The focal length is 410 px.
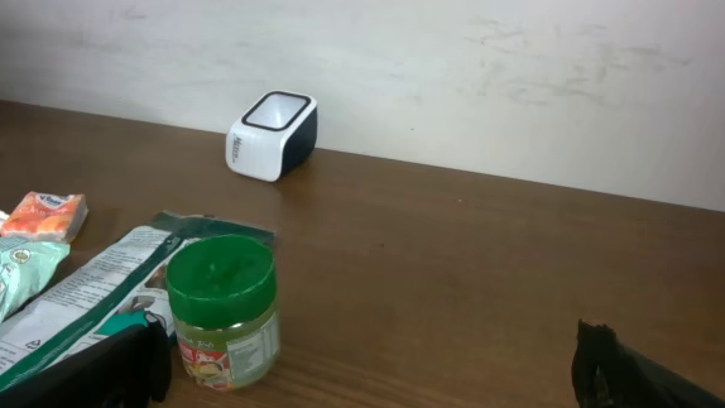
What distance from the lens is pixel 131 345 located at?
8.5cm

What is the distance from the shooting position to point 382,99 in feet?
1.987

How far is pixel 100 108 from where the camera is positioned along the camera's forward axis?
2.408 ft

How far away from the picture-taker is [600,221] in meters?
0.514

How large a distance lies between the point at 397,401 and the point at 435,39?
455mm

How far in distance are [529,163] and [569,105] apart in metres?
0.094

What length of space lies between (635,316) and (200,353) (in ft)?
1.197

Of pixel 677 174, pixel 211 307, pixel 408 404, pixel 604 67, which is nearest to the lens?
pixel 211 307

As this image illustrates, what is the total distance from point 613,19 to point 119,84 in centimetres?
75.5

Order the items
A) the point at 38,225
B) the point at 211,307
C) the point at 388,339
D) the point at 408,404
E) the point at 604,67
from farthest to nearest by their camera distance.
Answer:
the point at 604,67
the point at 38,225
the point at 388,339
the point at 408,404
the point at 211,307

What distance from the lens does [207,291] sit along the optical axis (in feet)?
0.786

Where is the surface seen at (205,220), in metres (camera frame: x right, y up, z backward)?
(-0.170, -0.018, -0.442)

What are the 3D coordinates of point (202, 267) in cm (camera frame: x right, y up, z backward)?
(-10.0, -3.9, -25.5)

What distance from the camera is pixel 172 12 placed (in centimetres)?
61.9

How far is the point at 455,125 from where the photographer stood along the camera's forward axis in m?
0.598

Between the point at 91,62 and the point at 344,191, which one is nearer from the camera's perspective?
the point at 344,191

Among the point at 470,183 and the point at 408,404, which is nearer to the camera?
the point at 408,404

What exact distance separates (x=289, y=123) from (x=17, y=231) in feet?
1.019

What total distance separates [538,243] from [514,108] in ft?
0.680

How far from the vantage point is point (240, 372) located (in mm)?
262

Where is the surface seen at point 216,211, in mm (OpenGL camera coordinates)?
(-169, -9, -474)

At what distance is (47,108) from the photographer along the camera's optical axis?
2.461 ft

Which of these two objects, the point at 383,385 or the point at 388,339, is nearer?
the point at 383,385
